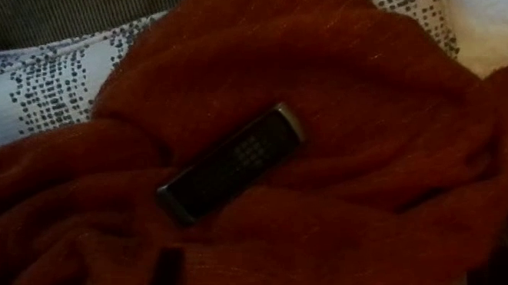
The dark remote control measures 5 centimeters across.
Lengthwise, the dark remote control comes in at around 16 centimeters.
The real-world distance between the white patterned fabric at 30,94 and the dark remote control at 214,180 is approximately 22 centimeters.
